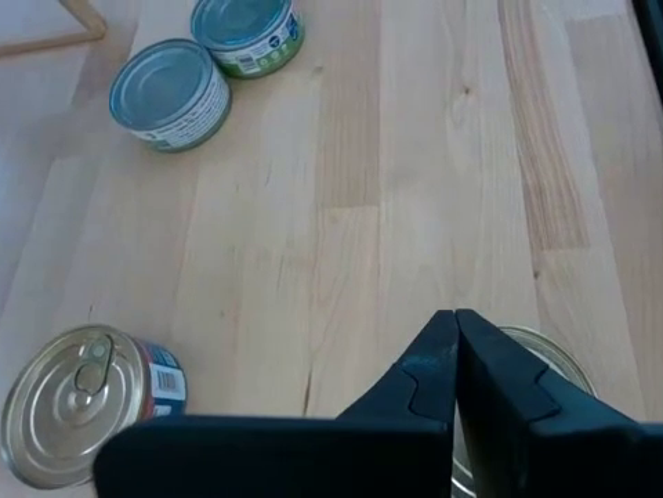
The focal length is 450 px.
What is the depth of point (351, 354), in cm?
26.5
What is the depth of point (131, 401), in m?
0.235
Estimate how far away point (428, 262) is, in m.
0.278
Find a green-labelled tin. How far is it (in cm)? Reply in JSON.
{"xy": [250, 29], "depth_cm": 33.9}
